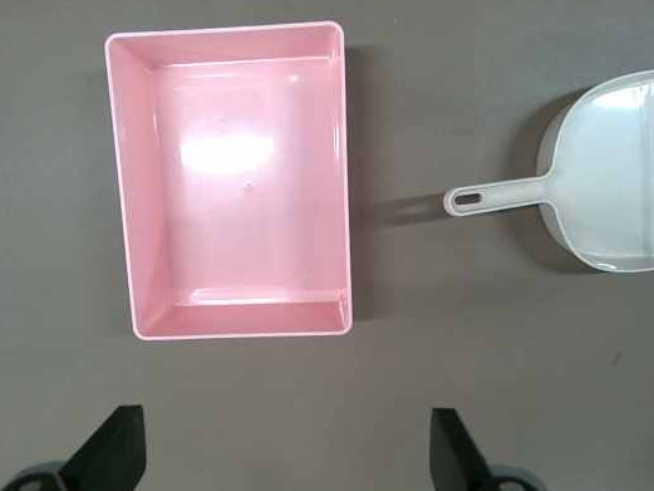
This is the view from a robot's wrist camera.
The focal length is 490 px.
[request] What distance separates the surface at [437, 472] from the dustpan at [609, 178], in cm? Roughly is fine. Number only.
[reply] 57
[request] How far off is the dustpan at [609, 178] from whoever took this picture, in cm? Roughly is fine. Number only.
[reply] 60
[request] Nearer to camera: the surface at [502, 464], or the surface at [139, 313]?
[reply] surface at [139, 313]
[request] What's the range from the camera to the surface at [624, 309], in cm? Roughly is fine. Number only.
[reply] 62
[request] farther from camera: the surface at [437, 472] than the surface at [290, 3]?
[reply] No
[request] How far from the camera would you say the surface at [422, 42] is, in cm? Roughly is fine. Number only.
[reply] 57
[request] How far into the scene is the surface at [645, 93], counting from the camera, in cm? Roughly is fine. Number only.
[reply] 58
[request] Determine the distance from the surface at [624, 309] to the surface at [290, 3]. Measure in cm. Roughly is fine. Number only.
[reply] 56
